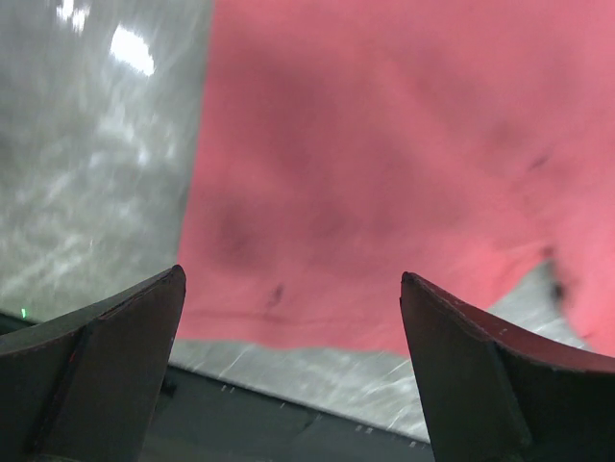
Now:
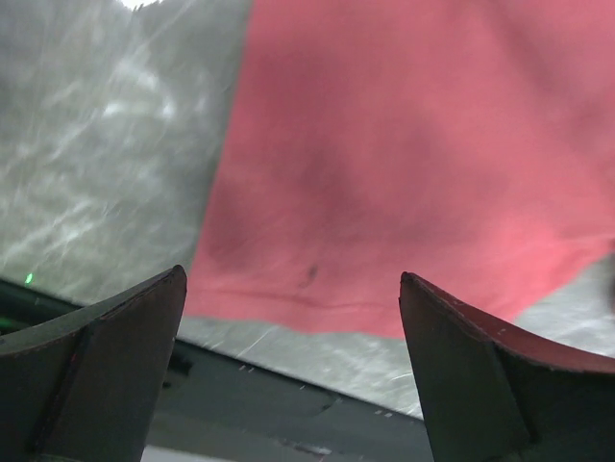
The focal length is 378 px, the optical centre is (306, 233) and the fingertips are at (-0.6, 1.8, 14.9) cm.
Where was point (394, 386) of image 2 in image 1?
[370, 400]
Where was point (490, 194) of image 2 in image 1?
[426, 214]
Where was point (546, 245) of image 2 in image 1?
[485, 256]
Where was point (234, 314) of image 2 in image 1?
[213, 334]
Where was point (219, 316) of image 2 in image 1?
[199, 337]
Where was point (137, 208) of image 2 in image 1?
[120, 242]
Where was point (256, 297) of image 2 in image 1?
[231, 317]
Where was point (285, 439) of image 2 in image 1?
[271, 460]
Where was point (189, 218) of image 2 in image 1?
[166, 248]
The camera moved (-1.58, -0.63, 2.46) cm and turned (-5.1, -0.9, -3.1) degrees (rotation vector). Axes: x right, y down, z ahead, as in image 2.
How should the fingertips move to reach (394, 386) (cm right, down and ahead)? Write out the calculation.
In image 1: (370, 400)
Lens distortion: small
Without the rotation = (370, 400) rotated by (5.1, 0.9, 3.1) degrees = (366, 365)
Shift in x = 366 - 394 = -28 px
Pixels from centre = 366 - 306 = 60 px
Depth = (focal length * move right - pixels from centre * move ahead) / shift = (378 * (-1.58) - 60 * 2.46) / (-28) = (-597.24 - 147.6) / (-28) = -744.84 / (-28) = 26.6 cm
Right of the camera: about 6.3 cm
Down from the camera: about 10.9 cm
Offset = (right, down, depth) - fingertips = (6.3, 10.9, 26.6) - (-0.6, 1.8, 14.9) = (6.9, 9.1, 11.7) cm
Between the fingers? no
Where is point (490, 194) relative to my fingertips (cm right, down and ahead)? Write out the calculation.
In image 1: (426, 214)
Lens distortion: small
Without the rotation = (426, 214) rotated by (5.1, 0.9, 3.1) degrees = (435, 187)
Shift in x = 435 - 490 = -55 px
Pixels from centre = 435 - 306 = 129 px
Depth = (focal length * move right - pixels from centre * move ahead) / shift = (378 * (-1.58) - 129 * 2.46) / (-55) = (-597.24 - 317.34) / (-55) = -914.58 / (-55) = 16.6 cm
Right of the camera = (x - centre x) * depth / focal length = (490 - 306) * 16.6 / 378 = 8.1 cm
Down from the camera = (y - centre y) * depth / focal length = (194 - 233) * 16.6 / 378 = -1.7 cm
Offset = (right, down, depth) - fingertips = (8.1, -1.7, 16.6) - (-0.6, 1.8, 14.9) = (8.7, -3.5, 1.7) cm
Between the fingers? no
